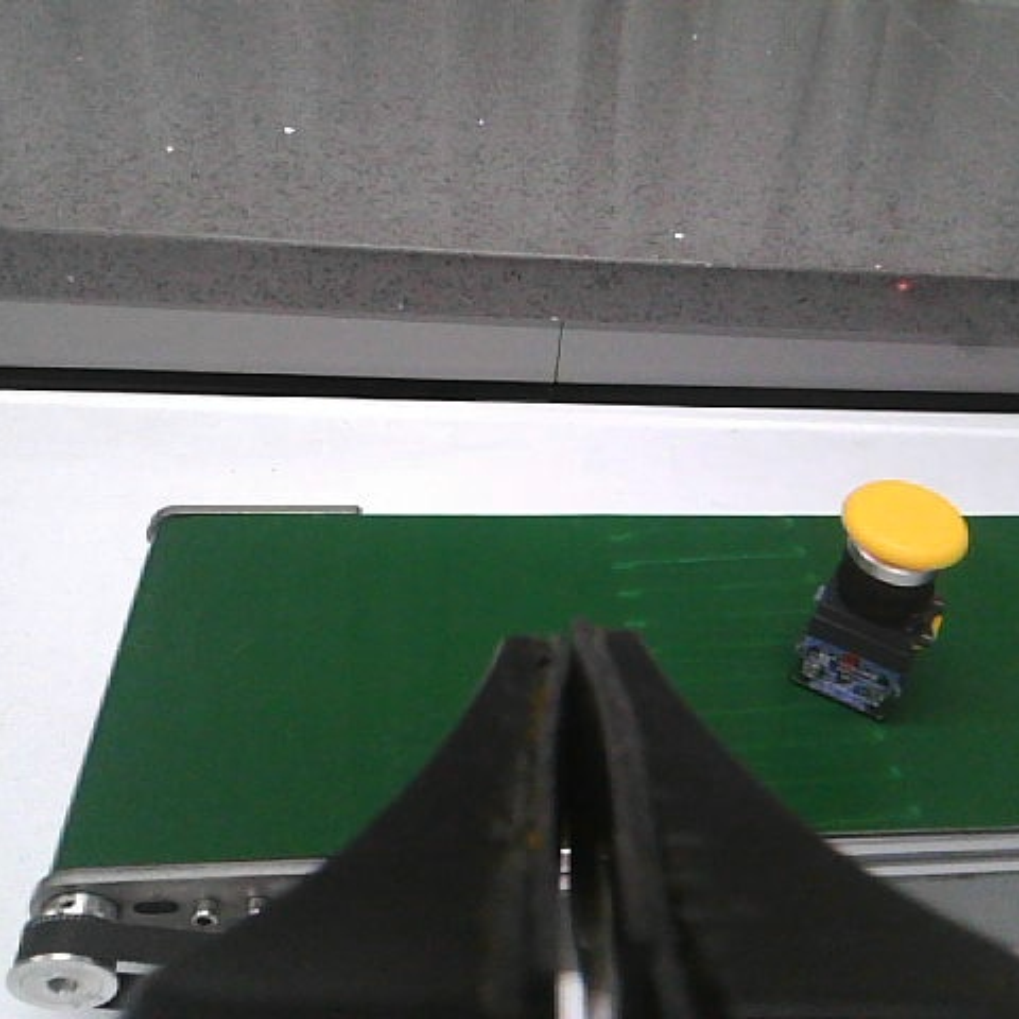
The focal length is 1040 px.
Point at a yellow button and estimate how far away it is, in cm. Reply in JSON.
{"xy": [896, 521], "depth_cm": 32.3}
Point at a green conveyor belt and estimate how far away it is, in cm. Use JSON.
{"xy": [302, 657], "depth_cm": 35.7}
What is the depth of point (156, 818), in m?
0.304
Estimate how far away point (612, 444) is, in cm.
58.7
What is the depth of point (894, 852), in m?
0.321
